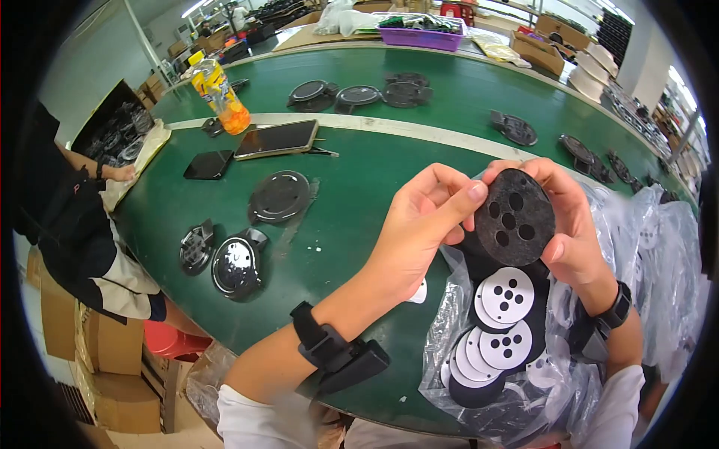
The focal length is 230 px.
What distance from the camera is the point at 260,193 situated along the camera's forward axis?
1.048 ft

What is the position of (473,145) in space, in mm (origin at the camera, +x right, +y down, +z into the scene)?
(176, -125, 337)

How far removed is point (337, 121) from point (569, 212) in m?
0.381

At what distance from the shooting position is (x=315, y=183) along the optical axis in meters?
0.334

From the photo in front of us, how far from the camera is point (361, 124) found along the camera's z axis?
0.384 metres

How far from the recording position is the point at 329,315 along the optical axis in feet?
0.565

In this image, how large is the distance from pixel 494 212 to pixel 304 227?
236 mm

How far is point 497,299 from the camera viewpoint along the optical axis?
0.209 m

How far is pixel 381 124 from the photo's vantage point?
1.244ft

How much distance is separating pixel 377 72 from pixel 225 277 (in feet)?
2.384

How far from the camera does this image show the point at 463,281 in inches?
8.92

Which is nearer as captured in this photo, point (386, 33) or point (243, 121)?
point (243, 121)

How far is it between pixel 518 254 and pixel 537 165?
0.058m

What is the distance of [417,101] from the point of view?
40.7cm

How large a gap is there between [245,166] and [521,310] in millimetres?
479

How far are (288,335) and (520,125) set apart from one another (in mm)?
516

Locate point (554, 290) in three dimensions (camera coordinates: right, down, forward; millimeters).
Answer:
(193, 72, 170)

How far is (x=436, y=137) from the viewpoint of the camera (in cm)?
35.1

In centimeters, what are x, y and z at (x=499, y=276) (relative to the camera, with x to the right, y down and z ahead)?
(14.7, 6.2, 22.0)
